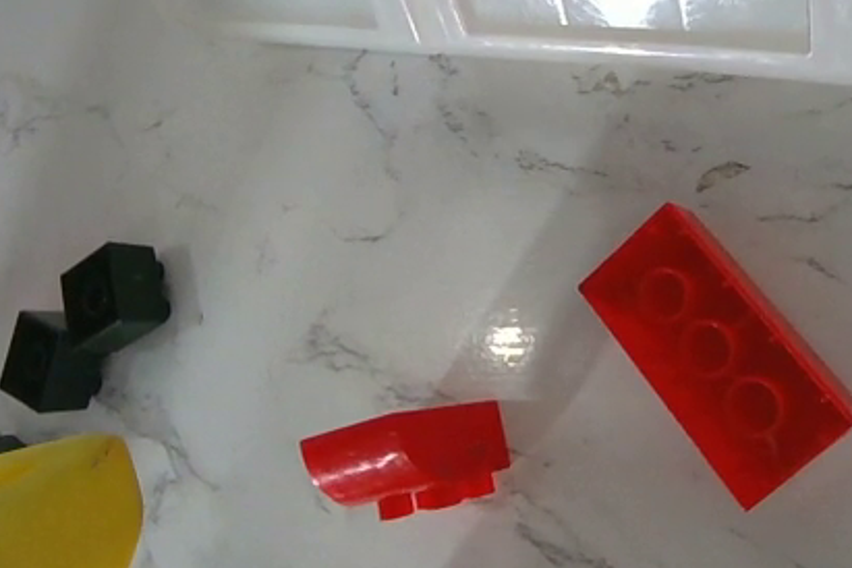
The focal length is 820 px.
If I tell you to grab whichever is farther right in the image, which do you take, the smaller red lego at x=436, y=457 or the translucent red lego at x=730, y=367?
The translucent red lego
If this photo were printed on clear film and viewed from the back, would the smaller red lego at x=436, y=457 be on the left or right of the translucent red lego at x=730, y=367?
Right
